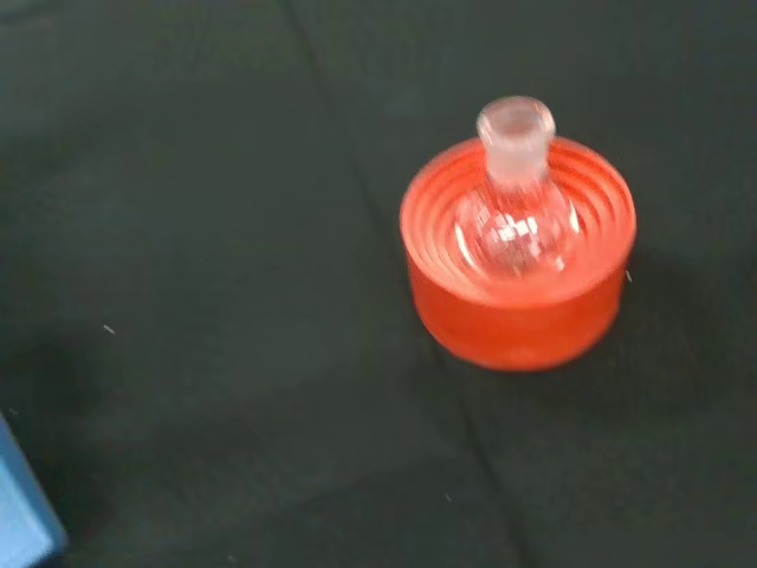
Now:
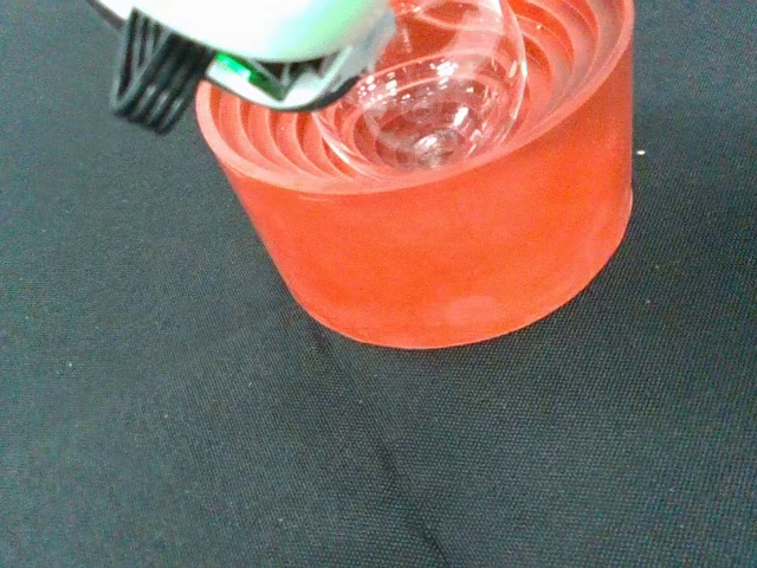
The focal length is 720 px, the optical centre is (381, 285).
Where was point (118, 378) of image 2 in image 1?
[323, 347]
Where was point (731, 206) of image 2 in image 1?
[670, 320]
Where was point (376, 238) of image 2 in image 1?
[485, 319]
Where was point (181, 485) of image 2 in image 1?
[359, 413]
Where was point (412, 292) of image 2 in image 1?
[495, 343]
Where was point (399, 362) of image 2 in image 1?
[477, 371]
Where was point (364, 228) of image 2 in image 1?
[481, 315]
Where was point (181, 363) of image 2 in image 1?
[358, 346]
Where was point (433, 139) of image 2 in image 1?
[519, 258]
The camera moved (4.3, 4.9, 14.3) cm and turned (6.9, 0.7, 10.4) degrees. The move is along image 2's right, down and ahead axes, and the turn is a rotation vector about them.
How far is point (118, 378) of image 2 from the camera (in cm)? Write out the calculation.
In image 1: (323, 347)
Lens distortion: small
With the camera's turn undone = (323, 347) rotated by (-6.9, -0.7, -10.4) degrees = (333, 446)
Parallax in x = 333 − 118 = 215 px
Pixels from centre = 333 − 381 = -48 px
Depth = (focal length × move right − pixels from centre × move ahead) ÷ parallax = (720 × 4.3 − (-48) × 14.3) ÷ 215 = (3096 − (-686.4)) ÷ 215 = 3782.4 ÷ 215 = 17.6 cm
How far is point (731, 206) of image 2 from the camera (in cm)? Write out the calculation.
In image 1: (670, 320)
Lens distortion: small
With the camera's turn undone = (670, 320) rotated by (-6.9, -0.7, -10.4) degrees = (672, 354)
Parallax in y = 354 − 206 = 148 px
Pixels from centre = 354 − 285 = 69 px
Depth = (focal length × move down − pixels from centre × move ahead) ÷ parallax = (720 × 4.9 − 69 × 14.3) ÷ 148 = (3528 − 986.7) ÷ 148 = 2541.3 ÷ 148 = 17.2 cm
